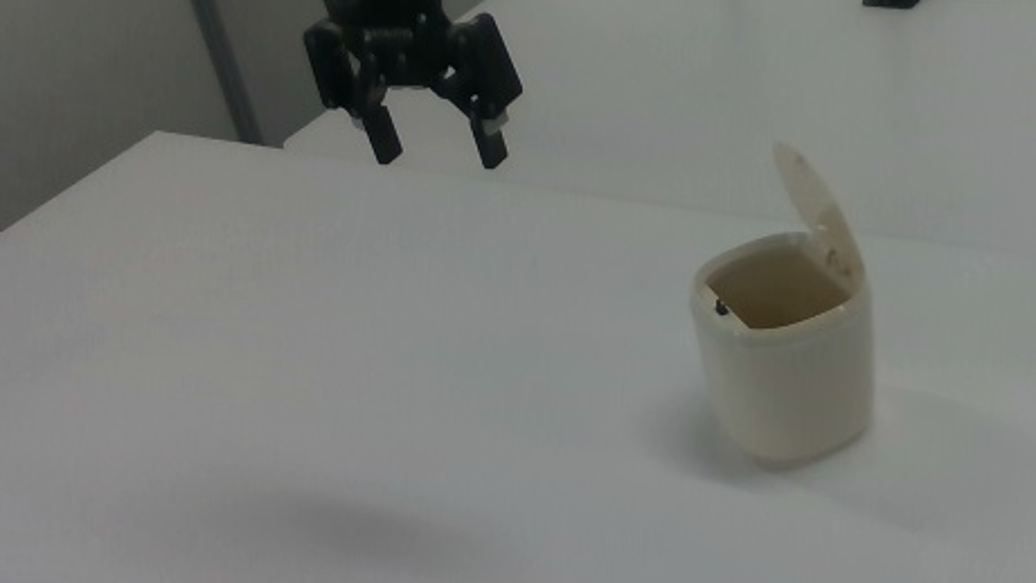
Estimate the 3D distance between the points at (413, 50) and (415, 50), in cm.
0.2
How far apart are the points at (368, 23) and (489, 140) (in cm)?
11.0
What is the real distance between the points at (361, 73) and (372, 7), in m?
0.071
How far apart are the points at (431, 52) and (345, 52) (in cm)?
8.4
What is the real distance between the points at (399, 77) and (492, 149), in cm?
7.7
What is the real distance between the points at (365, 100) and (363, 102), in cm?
0.3
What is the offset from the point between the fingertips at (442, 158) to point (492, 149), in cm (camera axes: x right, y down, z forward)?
4.0, -0.3, -3.5
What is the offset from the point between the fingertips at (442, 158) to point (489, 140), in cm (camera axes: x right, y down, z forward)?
3.9, -0.9, -3.9
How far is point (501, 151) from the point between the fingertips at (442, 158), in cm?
5.8
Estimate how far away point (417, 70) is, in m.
0.891
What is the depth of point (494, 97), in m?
0.882
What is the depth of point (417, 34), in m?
0.881
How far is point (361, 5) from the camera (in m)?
0.854
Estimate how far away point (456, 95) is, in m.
0.895
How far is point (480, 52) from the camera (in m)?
0.869
